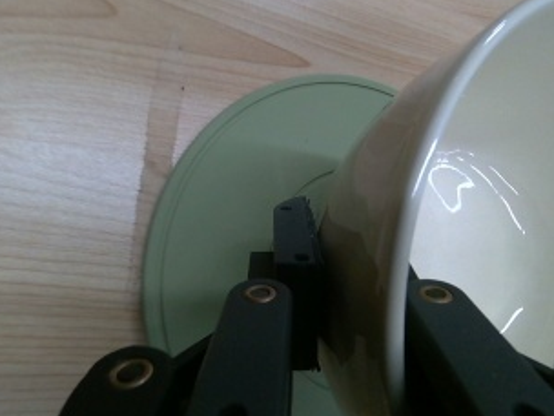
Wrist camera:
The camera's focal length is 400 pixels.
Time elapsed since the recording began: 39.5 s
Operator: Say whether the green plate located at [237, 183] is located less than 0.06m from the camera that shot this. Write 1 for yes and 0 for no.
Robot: 0
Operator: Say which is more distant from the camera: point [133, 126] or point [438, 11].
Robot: point [438, 11]
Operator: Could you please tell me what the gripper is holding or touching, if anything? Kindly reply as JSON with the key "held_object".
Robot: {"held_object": "glossy cream bowl or cup"}
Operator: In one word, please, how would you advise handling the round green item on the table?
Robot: Gently
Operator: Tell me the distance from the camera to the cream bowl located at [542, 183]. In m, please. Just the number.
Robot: 0.161
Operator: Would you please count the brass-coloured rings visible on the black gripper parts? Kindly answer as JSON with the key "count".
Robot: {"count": 3}
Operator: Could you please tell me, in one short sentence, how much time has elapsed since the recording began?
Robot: 39.5 s have elapsed since the recording began.
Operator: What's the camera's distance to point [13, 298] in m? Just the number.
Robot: 0.112
